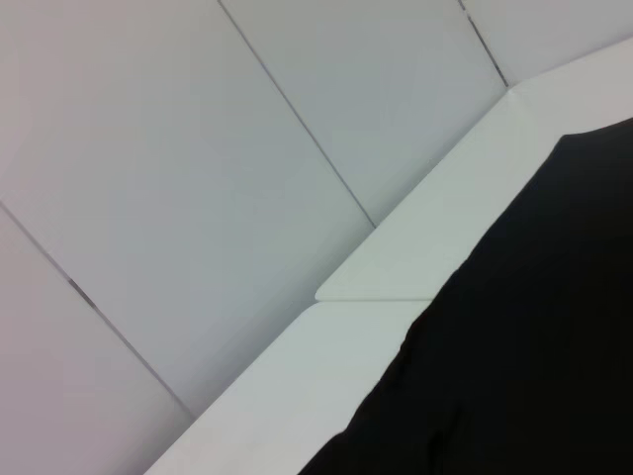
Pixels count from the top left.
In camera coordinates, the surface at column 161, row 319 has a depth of 78.3 cm.
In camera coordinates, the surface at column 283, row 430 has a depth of 59.0 cm.
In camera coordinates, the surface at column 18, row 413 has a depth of 69.6 cm.
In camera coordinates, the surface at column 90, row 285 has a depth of 74.1 cm.
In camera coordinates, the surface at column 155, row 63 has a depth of 78.9 cm.
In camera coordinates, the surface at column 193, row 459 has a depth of 66.0 cm.
